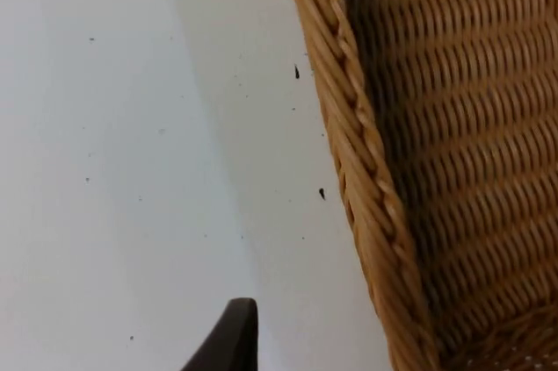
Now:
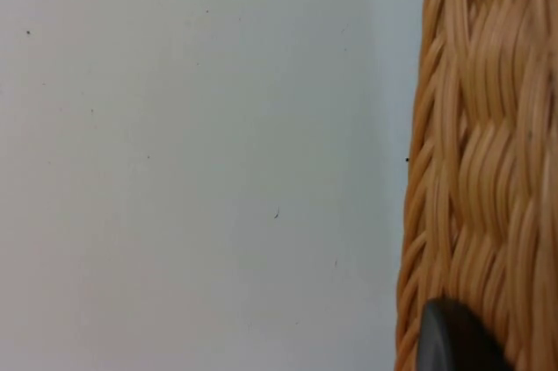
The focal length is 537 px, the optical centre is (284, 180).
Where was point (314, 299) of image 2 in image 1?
out of view
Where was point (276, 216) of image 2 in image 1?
out of view
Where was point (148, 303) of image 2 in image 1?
out of view
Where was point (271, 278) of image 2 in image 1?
out of view
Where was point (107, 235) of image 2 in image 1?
out of view
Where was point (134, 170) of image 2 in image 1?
out of view
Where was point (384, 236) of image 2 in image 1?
out of view
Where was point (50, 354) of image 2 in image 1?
out of view
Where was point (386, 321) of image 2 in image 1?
out of view
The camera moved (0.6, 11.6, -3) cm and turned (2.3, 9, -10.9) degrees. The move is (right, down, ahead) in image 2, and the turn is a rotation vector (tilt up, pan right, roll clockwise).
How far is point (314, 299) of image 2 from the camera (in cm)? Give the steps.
In image 1: out of view, so can't triangulate
Estimated depth ≈ 29.8 cm
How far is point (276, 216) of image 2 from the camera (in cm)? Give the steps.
In image 1: out of view, so can't triangulate
Estimated depth ≈ 28.8 cm
